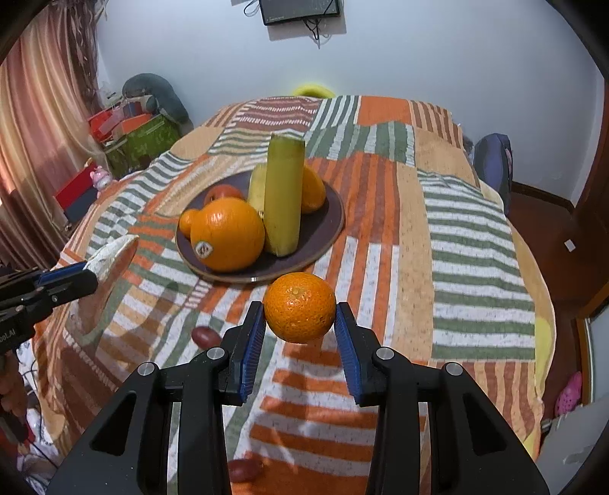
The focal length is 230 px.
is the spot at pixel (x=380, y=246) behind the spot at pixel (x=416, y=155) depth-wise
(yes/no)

no

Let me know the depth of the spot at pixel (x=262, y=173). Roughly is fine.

0.28 m

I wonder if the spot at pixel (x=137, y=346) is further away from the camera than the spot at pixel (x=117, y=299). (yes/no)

no

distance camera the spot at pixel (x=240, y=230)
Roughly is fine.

0.18 m

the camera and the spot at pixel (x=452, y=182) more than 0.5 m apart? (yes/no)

no

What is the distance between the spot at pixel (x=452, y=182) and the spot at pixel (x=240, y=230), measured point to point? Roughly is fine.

0.31 m

